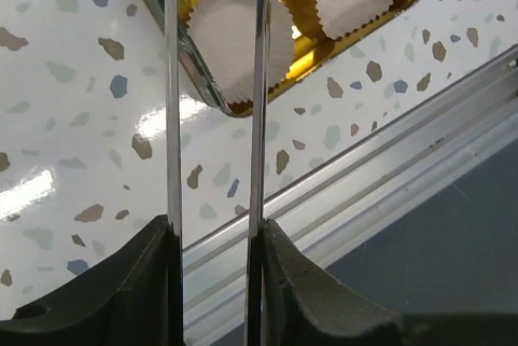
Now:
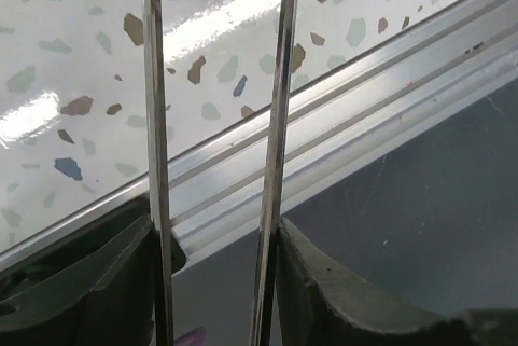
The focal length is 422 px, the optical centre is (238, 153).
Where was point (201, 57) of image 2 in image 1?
[199, 166]
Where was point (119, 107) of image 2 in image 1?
[126, 212]
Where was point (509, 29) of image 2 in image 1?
[464, 126]
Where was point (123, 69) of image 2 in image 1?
[131, 180]
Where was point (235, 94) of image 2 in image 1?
[229, 195]
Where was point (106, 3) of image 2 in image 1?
[117, 126]
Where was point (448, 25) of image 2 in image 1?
[411, 126]
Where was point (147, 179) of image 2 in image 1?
hidden
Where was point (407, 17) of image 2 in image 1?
[375, 122]
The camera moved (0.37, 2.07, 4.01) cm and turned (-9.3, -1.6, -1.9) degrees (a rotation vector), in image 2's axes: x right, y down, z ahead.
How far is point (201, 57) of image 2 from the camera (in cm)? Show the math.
Same point in image 1: (199, 166)
Lens distortion: small
Corrected for the turn = (199, 166) rotated by (9.3, 1.6, 1.9) degrees = (211, 96)
Shift in y = 96 − 57 = 39 px
Pixels from centre = 96 − 153 = -57 px
Depth = (focal length × move down − pixels from centre × move ahead) ÷ shift = (422 × 2.07 − (-57) × 4.01) ÷ 39 = (873.54 − (-228.57)) ÷ 39 = 1102.11 ÷ 39 = 28.3 cm
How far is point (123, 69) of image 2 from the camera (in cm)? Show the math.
Same point in image 1: (131, 180)
Lens distortion: small
Corrected for the turn = (131, 180) rotated by (9.3, 1.6, 1.9) degrees = (143, 108)
Shift in y = 108 − 69 = 39 px
Pixels from centre = 108 − 153 = -45 px
Depth = (focal length × move down − pixels from centre × move ahead) ÷ shift = (422 × 2.07 − (-45) × 4.01) ÷ 39 = (873.54 − (-180.45)) ÷ 39 = 1053.99 ÷ 39 = 27.0 cm
